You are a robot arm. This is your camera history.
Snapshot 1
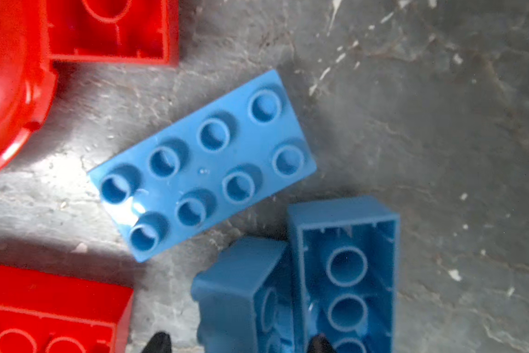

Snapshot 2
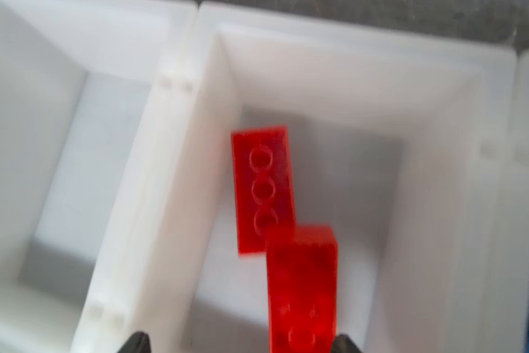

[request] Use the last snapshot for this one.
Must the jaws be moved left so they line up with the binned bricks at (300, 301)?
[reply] No.
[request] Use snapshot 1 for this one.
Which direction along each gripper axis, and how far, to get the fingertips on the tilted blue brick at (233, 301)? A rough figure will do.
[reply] Move 0 cm left, 2 cm up and 0 cm forward.
